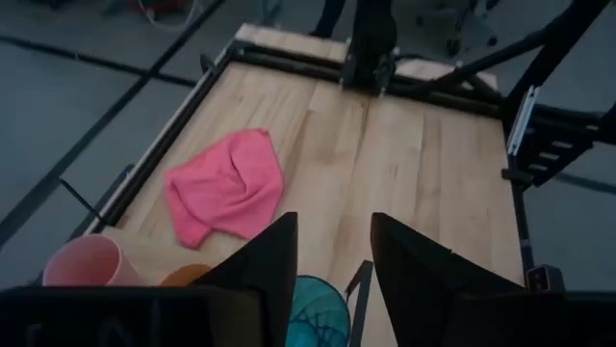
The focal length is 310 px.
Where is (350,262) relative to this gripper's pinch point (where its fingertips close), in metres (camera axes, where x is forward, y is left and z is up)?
(0.435, -0.061, -0.131)

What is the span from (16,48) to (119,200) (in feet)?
8.625

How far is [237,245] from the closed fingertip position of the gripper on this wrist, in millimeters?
470

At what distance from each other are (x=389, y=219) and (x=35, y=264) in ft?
5.911

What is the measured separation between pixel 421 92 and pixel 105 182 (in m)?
1.599

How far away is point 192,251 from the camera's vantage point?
491 millimetres

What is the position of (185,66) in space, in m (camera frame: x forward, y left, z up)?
(2.278, 0.918, 0.811)

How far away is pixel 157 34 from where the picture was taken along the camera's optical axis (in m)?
2.481

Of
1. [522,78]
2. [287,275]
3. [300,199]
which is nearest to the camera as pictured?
[287,275]

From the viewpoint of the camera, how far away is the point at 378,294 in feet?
1.693

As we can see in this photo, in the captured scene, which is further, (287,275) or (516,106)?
(516,106)

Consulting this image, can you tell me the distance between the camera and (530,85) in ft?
2.300

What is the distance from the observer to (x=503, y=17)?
2836 millimetres

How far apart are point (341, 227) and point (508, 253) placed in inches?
12.41

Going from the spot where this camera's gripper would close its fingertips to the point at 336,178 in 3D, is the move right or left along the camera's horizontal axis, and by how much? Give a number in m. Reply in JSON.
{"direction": "right", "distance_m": 0.044}

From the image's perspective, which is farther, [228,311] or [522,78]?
[522,78]

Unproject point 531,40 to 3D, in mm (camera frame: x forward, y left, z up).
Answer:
(633, -456, 278)

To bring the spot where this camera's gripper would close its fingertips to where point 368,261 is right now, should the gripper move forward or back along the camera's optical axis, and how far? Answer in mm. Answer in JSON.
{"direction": "forward", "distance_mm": 258}

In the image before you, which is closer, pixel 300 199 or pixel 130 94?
pixel 300 199

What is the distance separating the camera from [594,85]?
2291 millimetres

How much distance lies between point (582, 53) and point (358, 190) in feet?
10.031

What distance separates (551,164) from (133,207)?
101.2cm

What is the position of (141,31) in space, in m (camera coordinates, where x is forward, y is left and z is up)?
(2.483, 1.362, 1.167)

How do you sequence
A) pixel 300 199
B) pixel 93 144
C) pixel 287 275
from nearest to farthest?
pixel 287 275 < pixel 300 199 < pixel 93 144

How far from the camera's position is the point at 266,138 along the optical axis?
690 mm

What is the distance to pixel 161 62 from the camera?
227.2 cm

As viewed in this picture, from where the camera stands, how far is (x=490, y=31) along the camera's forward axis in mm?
2544
